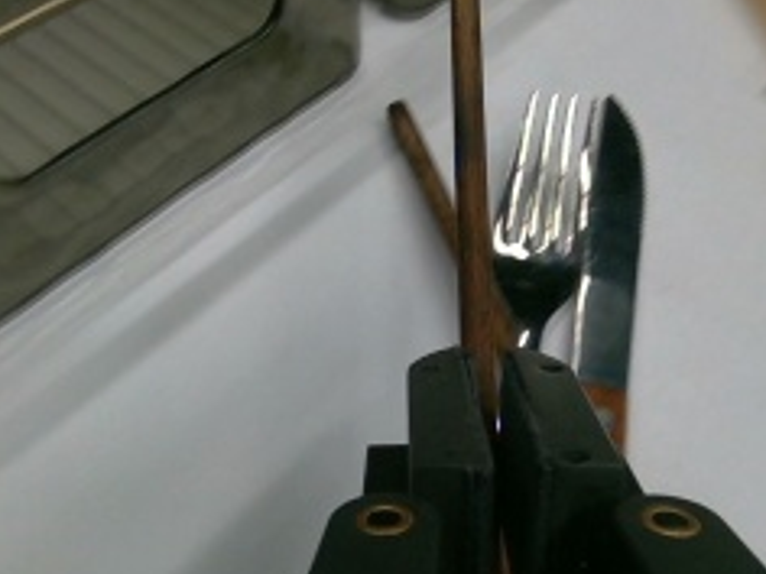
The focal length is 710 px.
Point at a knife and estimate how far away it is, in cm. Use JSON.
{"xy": [605, 299], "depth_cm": 17.7}
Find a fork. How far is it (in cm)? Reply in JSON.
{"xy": [540, 225], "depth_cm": 18.9}
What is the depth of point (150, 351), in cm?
16.8
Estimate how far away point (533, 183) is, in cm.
19.9
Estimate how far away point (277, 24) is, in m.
0.18
